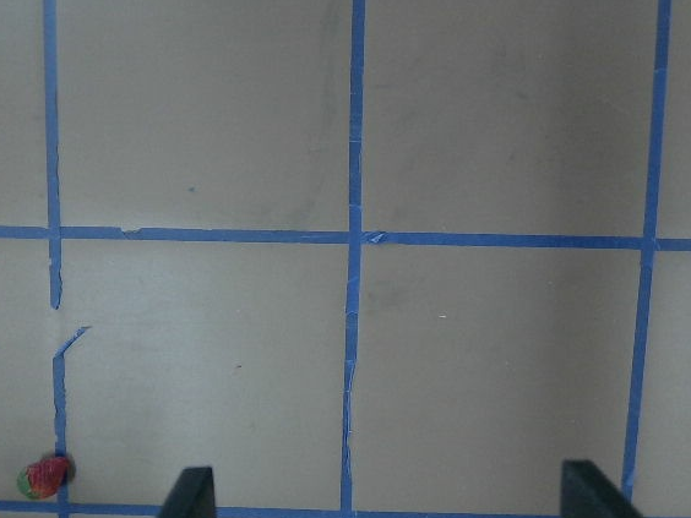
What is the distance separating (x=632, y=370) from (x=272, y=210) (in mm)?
324

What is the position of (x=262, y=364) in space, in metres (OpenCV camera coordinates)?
(-0.069, 0.088, 0.470)

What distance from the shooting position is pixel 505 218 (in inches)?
17.95

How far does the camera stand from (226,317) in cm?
46.6

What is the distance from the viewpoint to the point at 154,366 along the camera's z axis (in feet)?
1.544

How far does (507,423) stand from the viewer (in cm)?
47.4

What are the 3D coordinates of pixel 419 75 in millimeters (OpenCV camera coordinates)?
(57, -142, 445)

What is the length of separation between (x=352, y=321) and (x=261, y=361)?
0.271ft

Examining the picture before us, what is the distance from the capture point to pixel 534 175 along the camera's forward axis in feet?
1.484

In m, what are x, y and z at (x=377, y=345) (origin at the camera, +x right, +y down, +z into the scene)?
(0.027, 0.072, 0.468)

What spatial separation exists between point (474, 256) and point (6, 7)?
415 mm

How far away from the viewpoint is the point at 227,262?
1.514ft

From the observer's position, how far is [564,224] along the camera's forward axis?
0.456 metres

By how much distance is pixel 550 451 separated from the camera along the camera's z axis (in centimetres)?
47.6

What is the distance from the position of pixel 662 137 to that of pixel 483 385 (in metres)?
0.241

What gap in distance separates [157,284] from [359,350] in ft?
0.572

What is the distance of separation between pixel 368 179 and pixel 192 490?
348mm

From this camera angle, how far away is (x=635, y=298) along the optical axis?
0.462m
